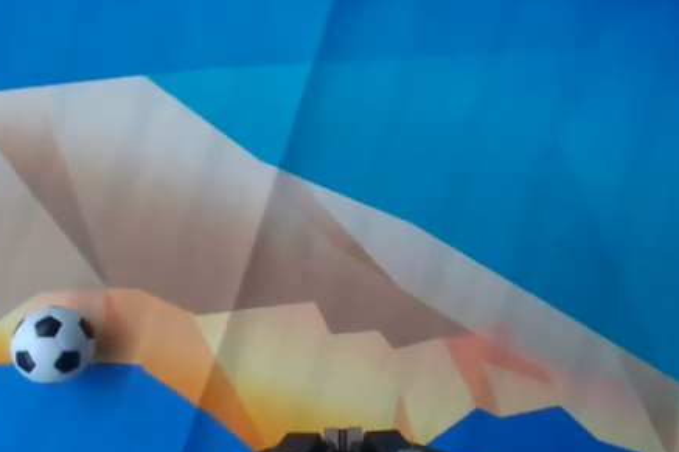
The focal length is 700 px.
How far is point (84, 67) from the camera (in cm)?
35.2
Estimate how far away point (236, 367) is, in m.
0.342
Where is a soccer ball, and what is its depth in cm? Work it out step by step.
Position in the image: (52, 344)
Edge pixels: (52, 306), (52, 382)
Size in the image = 382 - 306 = 76 px
Real size ≈ 3.4 cm
Distance from the camera = focal length · real size / size in the image = 700 · 3.4 / 76 = 31.3 cm
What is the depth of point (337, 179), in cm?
34.7
